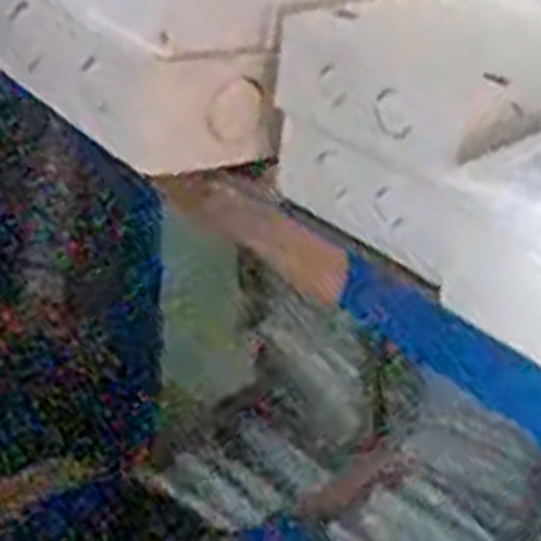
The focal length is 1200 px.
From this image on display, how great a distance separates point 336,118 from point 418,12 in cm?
7.8

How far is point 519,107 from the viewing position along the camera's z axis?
473mm

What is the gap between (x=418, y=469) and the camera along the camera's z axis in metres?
1.06

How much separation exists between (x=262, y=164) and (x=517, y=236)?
6.53 inches

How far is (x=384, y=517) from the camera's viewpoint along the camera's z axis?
103.6 cm

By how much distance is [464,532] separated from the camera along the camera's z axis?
1.02m

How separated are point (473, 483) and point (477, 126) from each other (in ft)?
2.09

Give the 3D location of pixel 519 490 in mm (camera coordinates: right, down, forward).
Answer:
(213, 189, 1017)

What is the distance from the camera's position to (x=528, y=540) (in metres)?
1.00

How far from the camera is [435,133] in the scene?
0.47 meters

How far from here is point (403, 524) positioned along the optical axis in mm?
1032

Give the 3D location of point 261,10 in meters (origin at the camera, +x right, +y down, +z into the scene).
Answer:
(-0.004, -0.116, 0.535)

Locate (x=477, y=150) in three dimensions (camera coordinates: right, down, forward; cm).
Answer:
(8.0, -4.6, 45.6)

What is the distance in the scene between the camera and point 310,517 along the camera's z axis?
1018 millimetres

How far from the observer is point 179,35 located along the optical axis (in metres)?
0.54
